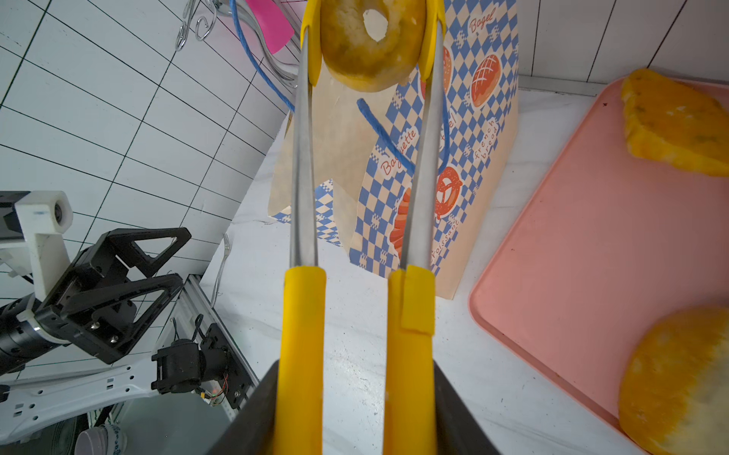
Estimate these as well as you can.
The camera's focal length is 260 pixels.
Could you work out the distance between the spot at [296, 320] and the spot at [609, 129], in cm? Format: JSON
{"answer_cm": 48}
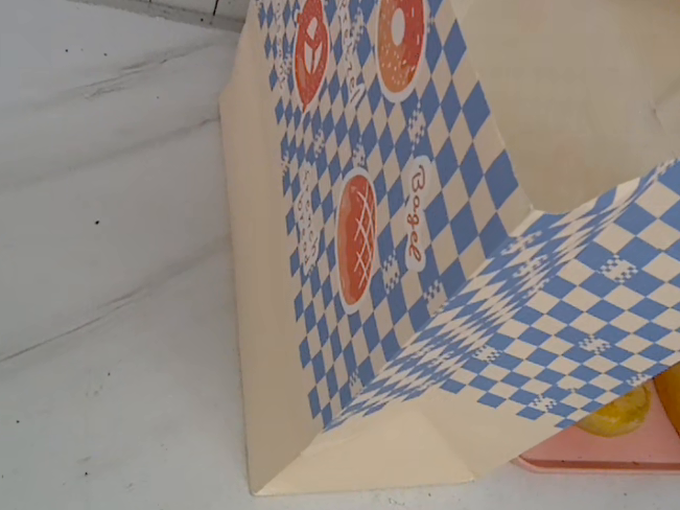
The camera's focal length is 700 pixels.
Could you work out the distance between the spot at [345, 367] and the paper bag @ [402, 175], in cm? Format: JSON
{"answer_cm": 8}
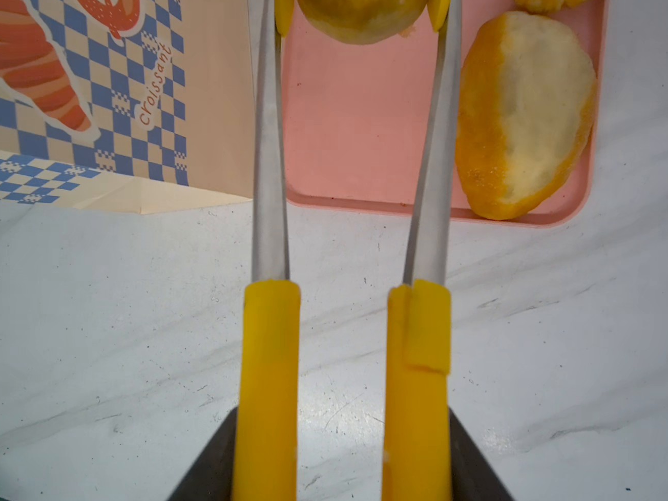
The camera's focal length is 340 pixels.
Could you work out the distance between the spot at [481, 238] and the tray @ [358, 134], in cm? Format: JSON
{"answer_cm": 14}
